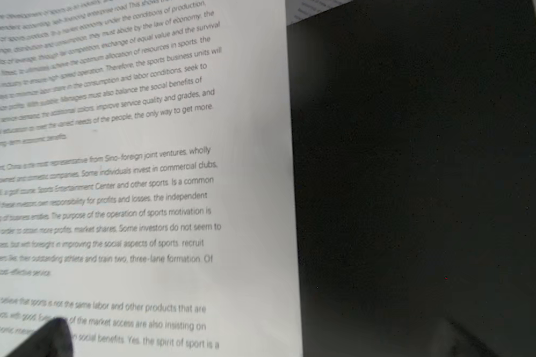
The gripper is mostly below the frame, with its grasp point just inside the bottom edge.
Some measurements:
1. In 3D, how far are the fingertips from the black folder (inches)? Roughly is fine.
7 in.
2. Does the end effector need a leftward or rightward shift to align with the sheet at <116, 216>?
Left.
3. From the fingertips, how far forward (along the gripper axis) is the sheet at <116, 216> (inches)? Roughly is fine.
3 in.
